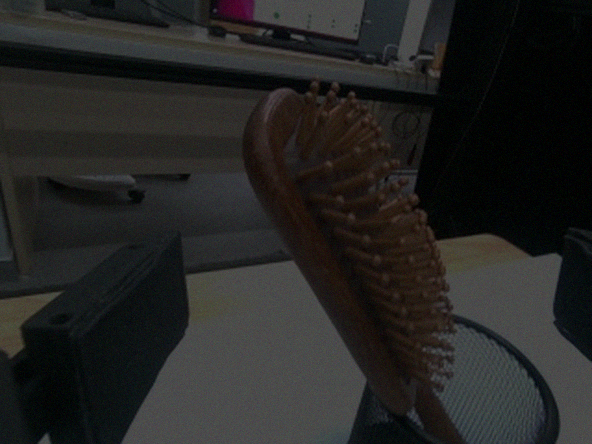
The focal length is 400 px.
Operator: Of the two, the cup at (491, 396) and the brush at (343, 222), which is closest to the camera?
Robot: The brush.
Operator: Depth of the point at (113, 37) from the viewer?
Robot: 107.7 centimeters.
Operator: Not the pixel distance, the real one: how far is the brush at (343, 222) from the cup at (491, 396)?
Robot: 15.7 centimeters.
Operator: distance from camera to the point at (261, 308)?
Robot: 35.6 centimeters.
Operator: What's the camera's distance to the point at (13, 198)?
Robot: 118.3 centimeters.
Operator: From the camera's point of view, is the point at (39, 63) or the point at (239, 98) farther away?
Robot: The point at (239, 98).
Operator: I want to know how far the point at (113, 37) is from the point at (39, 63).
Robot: 32.9 centimeters.
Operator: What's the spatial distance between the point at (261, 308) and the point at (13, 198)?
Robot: 113.2 centimeters.
